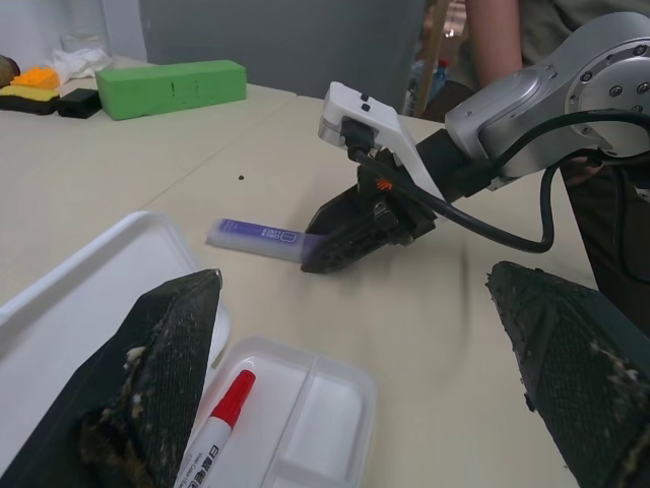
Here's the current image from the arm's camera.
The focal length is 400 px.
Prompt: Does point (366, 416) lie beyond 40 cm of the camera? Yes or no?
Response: No

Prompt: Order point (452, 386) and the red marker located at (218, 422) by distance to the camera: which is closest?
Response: The red marker located at (218, 422)

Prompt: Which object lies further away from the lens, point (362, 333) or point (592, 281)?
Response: Point (592, 281)

